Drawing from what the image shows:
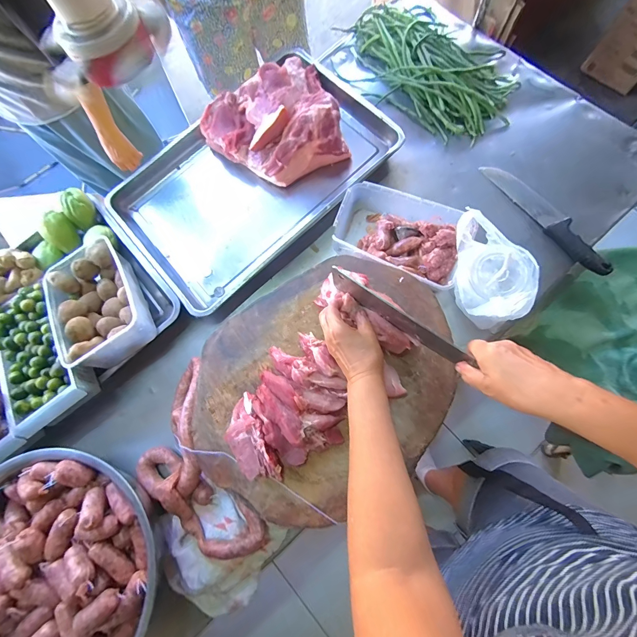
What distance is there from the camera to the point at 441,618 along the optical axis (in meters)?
0.268

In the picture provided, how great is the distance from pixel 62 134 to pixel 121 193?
1.304ft

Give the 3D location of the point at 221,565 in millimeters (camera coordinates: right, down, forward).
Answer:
(-164, 417, 543)

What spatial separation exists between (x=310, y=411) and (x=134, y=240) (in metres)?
0.530

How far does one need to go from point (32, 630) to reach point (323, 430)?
1.747 feet

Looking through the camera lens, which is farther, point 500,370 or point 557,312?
point 557,312

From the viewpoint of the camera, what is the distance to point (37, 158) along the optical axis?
4.754 feet

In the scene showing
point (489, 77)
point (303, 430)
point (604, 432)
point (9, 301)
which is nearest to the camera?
point (604, 432)

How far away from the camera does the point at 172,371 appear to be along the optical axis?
2.345 ft

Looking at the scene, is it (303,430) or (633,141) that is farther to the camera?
(633,141)

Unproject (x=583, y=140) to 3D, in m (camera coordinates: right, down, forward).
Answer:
(0.576, -0.386, 0.700)

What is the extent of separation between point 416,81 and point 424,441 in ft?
2.477

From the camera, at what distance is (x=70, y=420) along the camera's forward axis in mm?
626

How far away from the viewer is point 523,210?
0.668 metres

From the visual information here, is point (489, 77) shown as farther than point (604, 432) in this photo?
Yes

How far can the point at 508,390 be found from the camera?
357 mm

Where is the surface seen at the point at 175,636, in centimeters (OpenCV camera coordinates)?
(-25.1, 55.7, 56.4)

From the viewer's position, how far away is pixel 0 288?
2.185 ft

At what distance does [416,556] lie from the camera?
0.313 metres

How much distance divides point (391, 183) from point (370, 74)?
30.1cm

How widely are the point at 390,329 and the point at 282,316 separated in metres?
0.195

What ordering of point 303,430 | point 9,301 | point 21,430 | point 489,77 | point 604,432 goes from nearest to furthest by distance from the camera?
point 604,432, point 303,430, point 21,430, point 9,301, point 489,77

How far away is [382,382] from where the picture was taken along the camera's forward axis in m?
0.443
